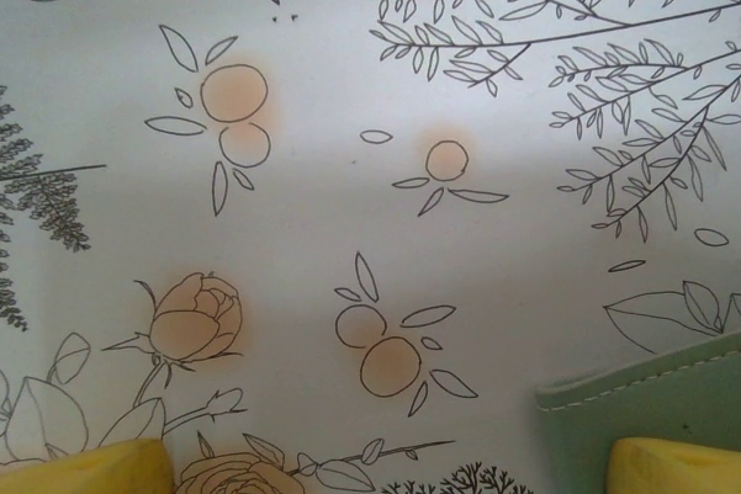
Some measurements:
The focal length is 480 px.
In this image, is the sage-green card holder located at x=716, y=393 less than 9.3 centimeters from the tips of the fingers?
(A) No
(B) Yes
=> B
